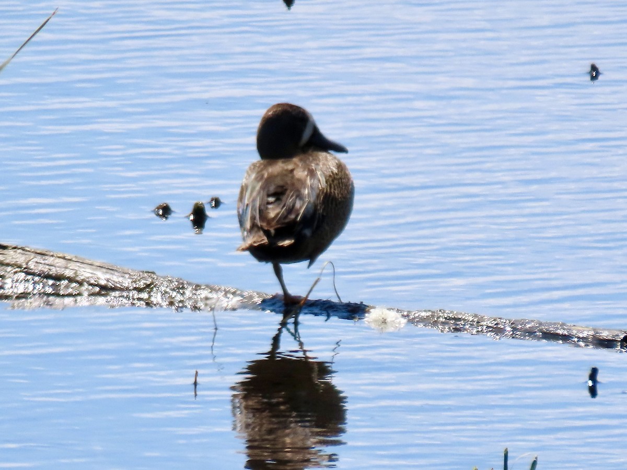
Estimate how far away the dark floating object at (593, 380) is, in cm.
1246.9
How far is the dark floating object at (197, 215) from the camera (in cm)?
1939.1
